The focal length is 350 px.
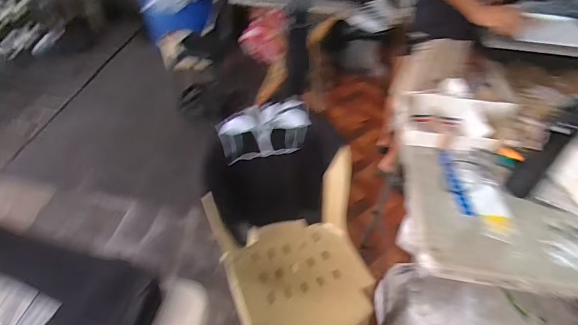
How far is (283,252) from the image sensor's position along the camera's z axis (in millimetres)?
1115

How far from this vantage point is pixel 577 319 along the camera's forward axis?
2.971ft

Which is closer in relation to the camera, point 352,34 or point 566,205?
point 566,205

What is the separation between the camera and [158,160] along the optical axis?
6.439 ft

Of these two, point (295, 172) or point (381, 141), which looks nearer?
point (295, 172)

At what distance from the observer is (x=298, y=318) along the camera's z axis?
0.96 m

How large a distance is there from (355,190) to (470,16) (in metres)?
0.95

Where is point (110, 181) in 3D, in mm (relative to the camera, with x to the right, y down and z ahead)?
(-907, 97, 1794)

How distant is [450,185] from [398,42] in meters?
1.93

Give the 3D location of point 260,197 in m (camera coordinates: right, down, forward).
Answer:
(-0.093, 0.115, 1.147)

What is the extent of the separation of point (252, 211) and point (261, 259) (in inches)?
6.13

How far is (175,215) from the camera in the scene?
1.72 meters

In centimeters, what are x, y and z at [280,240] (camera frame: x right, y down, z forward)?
(-2.8, 25.3, 114.3)

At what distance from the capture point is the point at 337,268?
1059mm

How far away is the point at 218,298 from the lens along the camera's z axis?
1.49 m

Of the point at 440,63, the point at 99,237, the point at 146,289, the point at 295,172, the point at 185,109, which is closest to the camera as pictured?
the point at 146,289

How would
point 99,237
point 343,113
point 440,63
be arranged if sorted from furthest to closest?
point 343,113, point 99,237, point 440,63

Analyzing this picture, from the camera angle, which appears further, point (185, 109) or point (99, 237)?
point (185, 109)

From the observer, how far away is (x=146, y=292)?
0.60 meters

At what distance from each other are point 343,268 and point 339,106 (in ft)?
4.55

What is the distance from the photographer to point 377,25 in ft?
7.93

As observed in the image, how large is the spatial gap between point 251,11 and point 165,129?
4.126ft

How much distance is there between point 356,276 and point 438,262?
35.7cm
